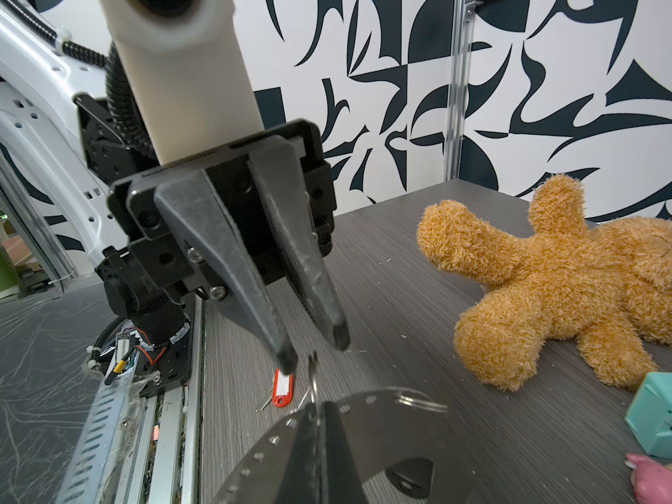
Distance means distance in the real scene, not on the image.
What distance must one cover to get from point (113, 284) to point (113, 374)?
0.380 feet

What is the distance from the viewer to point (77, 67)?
241mm

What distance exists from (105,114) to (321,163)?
19.6 centimetres

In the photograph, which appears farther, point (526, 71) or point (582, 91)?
point (526, 71)

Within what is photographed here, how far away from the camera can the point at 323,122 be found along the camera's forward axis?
27.54 inches

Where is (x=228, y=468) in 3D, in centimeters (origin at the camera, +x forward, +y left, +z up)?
(26.4, 10.3, -19.5)

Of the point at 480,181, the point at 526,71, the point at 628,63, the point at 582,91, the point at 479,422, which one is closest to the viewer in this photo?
the point at 479,422

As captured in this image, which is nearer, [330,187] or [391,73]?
[330,187]

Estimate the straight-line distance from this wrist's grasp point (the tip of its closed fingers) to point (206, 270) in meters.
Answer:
0.073

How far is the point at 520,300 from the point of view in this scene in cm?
29.7

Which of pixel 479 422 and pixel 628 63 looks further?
pixel 628 63

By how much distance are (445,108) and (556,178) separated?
0.543m

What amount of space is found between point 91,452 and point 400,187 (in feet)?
2.684

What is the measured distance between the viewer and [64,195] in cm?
31.2

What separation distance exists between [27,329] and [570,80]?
3.586 ft

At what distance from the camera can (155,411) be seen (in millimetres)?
323

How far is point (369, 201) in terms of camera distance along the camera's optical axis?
2.747ft

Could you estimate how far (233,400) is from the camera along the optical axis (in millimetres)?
324

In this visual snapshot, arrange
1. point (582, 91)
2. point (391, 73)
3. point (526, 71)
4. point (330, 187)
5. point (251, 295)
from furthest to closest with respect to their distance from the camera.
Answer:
point (391, 73) > point (526, 71) > point (582, 91) > point (330, 187) > point (251, 295)

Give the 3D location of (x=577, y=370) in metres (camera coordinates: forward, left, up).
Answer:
(0.313, -0.254, -0.117)

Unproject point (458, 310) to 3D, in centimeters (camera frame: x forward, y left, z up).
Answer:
(40.3, -16.8, -7.6)

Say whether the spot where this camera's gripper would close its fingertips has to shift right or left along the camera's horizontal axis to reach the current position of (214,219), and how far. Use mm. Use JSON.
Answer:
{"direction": "left", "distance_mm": 38}

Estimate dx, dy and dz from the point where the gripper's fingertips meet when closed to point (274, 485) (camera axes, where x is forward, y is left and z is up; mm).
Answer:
(6, 16, -28)

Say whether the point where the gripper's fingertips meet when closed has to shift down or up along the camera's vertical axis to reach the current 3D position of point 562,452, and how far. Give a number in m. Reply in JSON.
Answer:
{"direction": "down", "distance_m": 0.109}

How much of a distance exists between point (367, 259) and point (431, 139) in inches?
19.02

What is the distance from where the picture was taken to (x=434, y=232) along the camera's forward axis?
316mm

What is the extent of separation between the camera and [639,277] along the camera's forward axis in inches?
12.13
